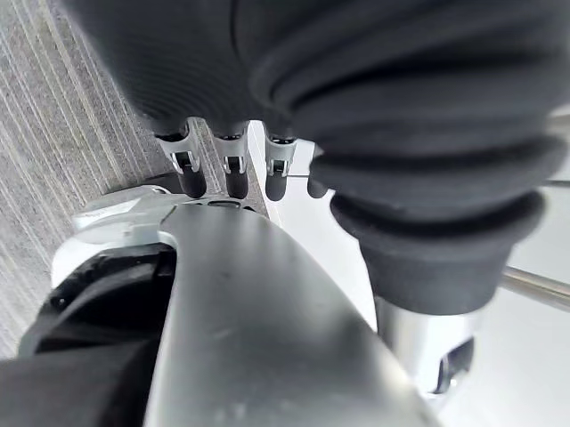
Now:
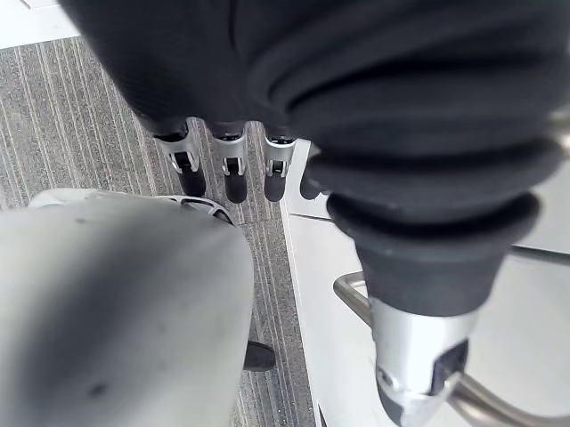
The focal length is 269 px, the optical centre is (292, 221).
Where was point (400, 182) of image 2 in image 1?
on the gripper
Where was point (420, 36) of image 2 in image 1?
on the gripper
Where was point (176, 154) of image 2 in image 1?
on the gripper
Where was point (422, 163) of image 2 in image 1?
on the gripper
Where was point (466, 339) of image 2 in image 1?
on the gripper
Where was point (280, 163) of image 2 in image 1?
on the gripper
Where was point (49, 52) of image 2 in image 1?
out of view
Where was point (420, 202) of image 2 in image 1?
on the gripper
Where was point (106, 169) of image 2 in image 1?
[56, 151]
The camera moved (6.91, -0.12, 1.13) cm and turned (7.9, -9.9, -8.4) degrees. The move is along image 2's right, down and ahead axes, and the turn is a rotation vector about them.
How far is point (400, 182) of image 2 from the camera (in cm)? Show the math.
Same point in image 1: it moves with the camera, so can't triangulate
Estimated depth ≈ 4.4 cm
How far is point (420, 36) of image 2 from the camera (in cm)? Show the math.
Same point in image 1: it moves with the camera, so can't triangulate
Estimated depth ≈ 3.4 cm
